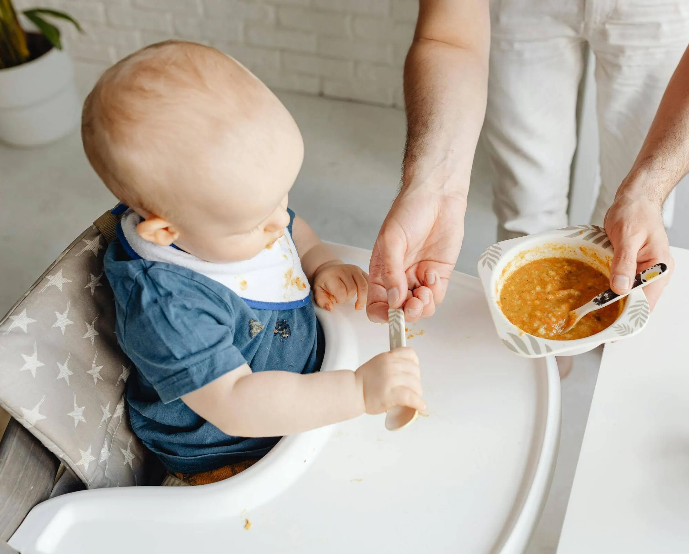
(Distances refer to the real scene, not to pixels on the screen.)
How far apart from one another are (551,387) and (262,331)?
38 centimetres

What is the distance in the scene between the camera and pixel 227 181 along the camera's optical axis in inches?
25.3

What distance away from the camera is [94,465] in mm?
770

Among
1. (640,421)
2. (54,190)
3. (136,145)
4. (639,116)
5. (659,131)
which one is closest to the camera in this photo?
(136,145)

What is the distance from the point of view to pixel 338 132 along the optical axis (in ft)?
7.77

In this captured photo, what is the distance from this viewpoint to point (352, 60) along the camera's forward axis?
7.68 feet

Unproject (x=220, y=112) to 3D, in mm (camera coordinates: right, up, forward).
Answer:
(-124, 165, 629)

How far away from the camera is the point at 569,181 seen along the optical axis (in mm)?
1876

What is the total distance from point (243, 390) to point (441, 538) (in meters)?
0.27

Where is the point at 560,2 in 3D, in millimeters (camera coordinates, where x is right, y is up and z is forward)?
(424, 537, 1229)

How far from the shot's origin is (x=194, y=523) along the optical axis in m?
0.72

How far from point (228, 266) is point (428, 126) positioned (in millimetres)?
530

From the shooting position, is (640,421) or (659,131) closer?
(640,421)

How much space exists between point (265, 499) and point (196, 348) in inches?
7.8

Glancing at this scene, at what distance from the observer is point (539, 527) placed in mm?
1326

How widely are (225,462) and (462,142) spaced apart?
0.67m

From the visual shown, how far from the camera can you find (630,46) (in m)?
1.22

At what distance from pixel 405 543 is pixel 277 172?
43cm

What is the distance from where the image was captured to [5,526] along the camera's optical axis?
69 centimetres

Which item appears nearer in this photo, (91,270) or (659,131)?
(91,270)

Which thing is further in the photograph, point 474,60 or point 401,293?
point 474,60

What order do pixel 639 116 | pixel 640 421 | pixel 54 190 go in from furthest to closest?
pixel 54 190
pixel 639 116
pixel 640 421

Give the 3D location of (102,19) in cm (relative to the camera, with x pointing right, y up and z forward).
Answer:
(-95, 101, 246)
